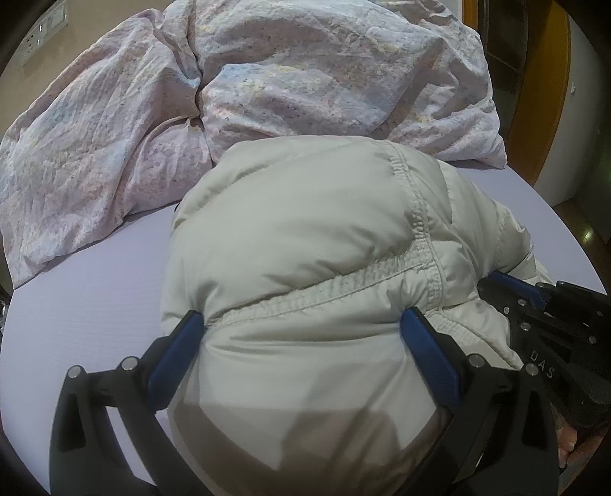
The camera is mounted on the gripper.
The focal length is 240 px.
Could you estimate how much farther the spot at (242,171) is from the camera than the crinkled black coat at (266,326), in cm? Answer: I don't see the crinkled black coat anywhere in the frame.
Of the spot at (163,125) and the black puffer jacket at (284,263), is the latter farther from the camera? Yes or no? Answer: I can't find the black puffer jacket in this picture.
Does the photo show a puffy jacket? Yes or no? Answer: yes
